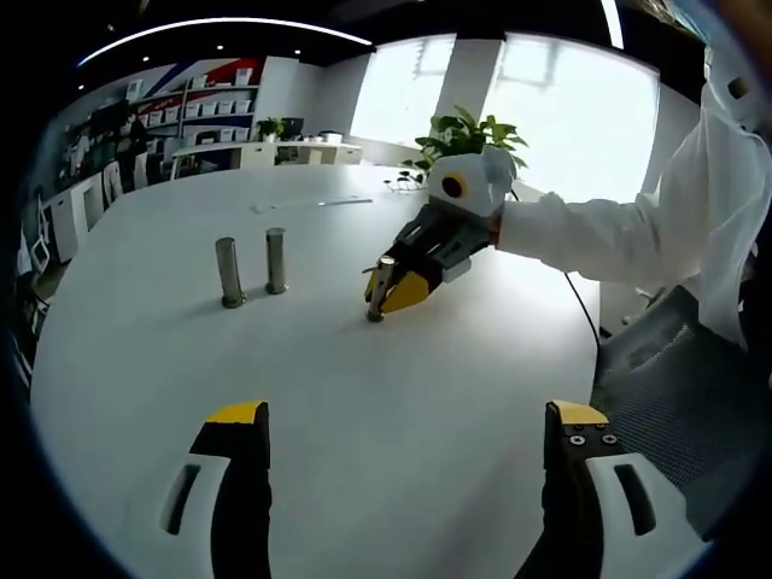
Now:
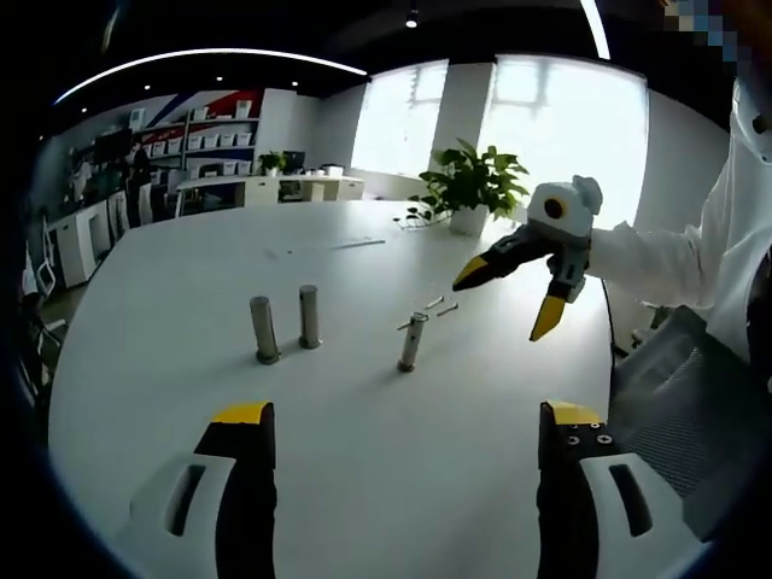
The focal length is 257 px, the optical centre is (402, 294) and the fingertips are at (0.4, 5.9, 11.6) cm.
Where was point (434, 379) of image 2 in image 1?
[407, 333]
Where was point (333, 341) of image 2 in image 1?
[302, 289]
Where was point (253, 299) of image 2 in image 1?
[219, 241]
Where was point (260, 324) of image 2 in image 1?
[225, 266]
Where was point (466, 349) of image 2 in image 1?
[443, 307]
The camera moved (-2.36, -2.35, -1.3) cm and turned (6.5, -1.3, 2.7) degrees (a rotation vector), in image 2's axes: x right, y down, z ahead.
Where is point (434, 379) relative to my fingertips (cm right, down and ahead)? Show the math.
Same point in image 1: (407, 333)
Lens distortion: too large to triangulate
Depth by eye: about 24.9 cm
Right of the camera: about 3.3 cm
Down from the camera: about 8.6 cm
Offset = (right, down, depth) - fingertips = (3.3, 8.6, 24.9) - (0.4, 5.9, 11.6) = (2.9, 2.7, 13.3) cm
If I closed now, would that point be between the fingertips? no
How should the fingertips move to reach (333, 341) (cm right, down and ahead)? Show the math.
Same point in image 1: (302, 289)
Lens distortion: too large to triangulate
Depth by eye: about 27.3 cm
Right of the camera: about -7.6 cm
Down from the camera: about 5.2 cm
Offset = (right, down, depth) - fingertips = (-7.6, 5.2, 27.3) - (0.4, 5.9, 11.6) = (-8.0, -0.7, 15.7) cm
If I closed now, would that point be between the fingertips? no
